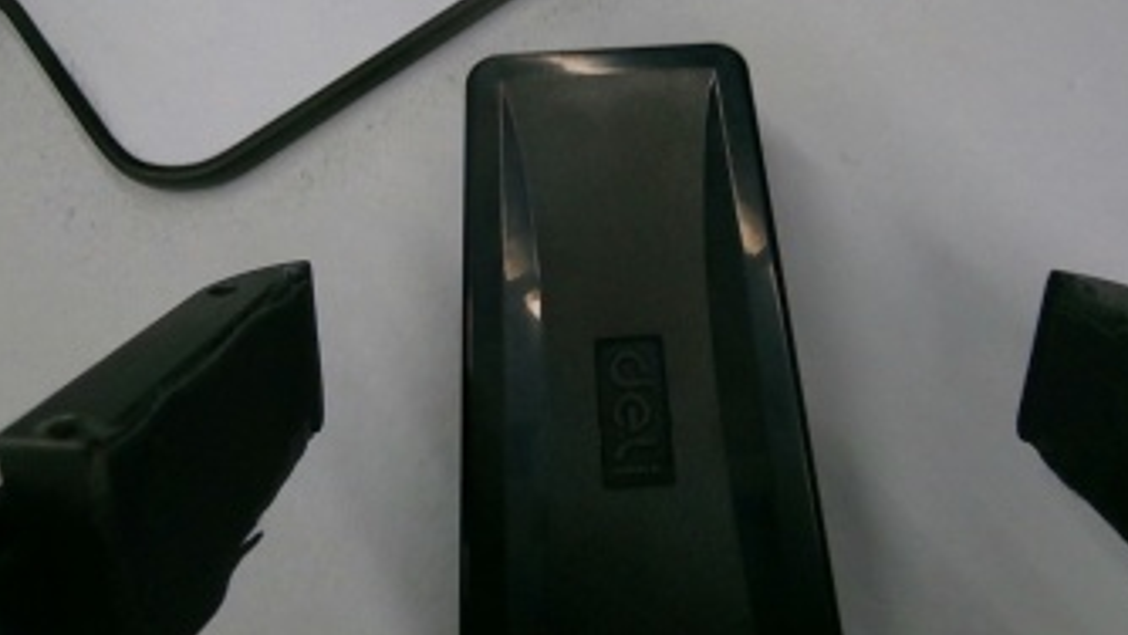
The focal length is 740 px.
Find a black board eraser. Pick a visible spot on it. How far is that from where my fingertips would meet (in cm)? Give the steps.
Where the fingertips would meet: pixel (651, 275), depth ~ 11.2 cm
Black board eraser: pixel (639, 518), depth ~ 10.0 cm
Ahead = object depth - fingertip depth = 10.0 - 11.2 = -1.2 cm
Right of the fingertips ~ -0.2 cm
Down from the fingertips ~ 3.2 cm
Distance = sqrt(ahead**2 + right**2 + down**2) = sqrt((-1.2)**2 + (-0.2)**2 + 3.2**2) = 3.4 cm
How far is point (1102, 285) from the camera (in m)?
0.08
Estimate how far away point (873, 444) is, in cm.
12.9
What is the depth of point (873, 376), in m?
0.13
